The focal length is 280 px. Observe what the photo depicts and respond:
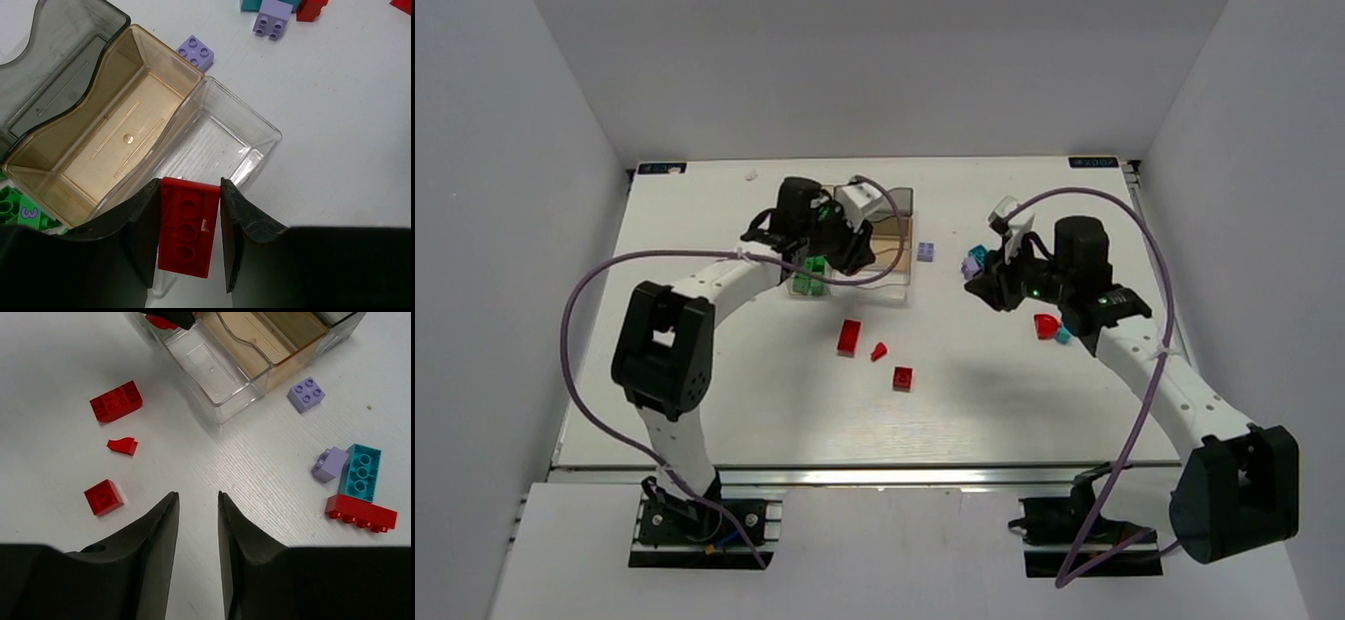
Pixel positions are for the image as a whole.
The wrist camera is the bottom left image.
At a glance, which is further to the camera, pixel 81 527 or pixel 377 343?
pixel 377 343

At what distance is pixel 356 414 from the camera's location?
1.148 ft

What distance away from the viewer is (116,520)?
33.7 centimetres

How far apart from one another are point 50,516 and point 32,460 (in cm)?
8.1

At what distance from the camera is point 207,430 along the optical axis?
14.16 inches

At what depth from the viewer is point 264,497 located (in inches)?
13.04

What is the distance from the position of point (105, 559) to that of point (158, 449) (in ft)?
0.98

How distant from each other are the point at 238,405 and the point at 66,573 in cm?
31.4

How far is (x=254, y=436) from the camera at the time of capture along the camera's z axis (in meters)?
0.35

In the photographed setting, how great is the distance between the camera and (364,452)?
0.32 metres

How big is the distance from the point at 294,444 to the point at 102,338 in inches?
12.40

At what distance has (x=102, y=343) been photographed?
0.41 m

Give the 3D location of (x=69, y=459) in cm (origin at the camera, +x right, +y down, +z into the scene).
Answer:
(-17.7, -0.8, 36.3)

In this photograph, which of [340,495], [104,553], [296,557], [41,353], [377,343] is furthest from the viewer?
[41,353]

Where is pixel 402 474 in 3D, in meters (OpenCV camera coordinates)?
(0.237, 0.010, 0.326)

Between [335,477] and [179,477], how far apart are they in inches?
7.10

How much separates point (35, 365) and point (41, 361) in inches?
0.45

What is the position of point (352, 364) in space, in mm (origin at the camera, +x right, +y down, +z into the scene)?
(199, -138, 369)

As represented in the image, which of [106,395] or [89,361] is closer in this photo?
[106,395]

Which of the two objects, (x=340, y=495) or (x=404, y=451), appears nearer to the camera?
(x=340, y=495)

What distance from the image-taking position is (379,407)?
35.0cm

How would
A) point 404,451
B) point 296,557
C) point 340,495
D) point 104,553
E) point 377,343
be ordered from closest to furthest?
point 296,557 < point 104,553 < point 340,495 < point 404,451 < point 377,343

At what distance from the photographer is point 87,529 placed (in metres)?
0.34
